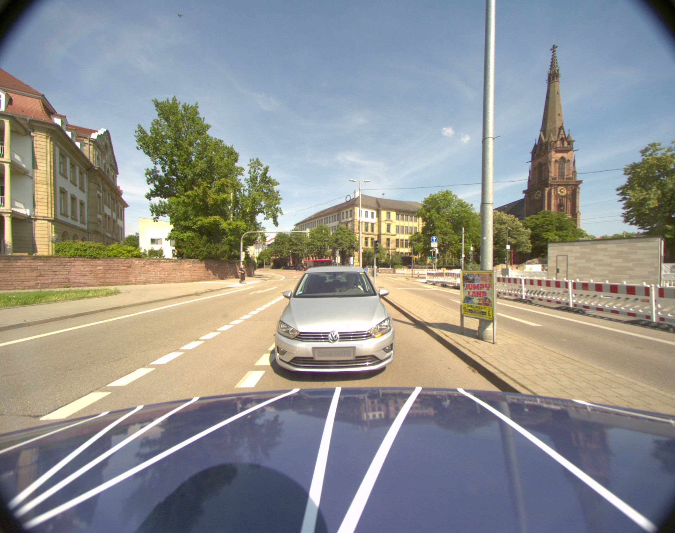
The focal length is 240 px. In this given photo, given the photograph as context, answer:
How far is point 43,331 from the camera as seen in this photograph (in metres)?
6.78

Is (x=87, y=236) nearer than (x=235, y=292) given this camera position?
No

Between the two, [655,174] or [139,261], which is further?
[655,174]

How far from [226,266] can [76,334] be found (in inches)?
908

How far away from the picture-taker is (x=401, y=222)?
3005 inches

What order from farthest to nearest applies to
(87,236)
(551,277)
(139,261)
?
(87,236) > (139,261) > (551,277)

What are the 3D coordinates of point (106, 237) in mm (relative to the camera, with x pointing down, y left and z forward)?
(-4920, 36497, 37186)

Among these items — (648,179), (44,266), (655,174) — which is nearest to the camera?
(44,266)

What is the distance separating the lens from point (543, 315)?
26.3 ft

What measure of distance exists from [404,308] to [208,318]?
22.4ft

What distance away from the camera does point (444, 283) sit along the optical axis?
1879cm

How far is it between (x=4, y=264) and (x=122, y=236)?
47749 mm

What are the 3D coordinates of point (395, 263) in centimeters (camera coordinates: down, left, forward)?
(-143, -1477, 6189)

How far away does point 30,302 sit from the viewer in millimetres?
10023

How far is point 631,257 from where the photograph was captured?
1090cm

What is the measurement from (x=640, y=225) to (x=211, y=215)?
201 ft

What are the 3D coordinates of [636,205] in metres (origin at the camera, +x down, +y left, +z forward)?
(-9.31, -43.96, 34.97)

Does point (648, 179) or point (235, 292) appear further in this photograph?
point (648, 179)

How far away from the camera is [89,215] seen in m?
33.0

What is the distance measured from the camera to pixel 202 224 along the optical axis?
24.8 m

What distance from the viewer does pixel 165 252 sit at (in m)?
70.6

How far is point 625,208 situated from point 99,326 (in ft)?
208

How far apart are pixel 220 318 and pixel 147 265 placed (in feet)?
56.6
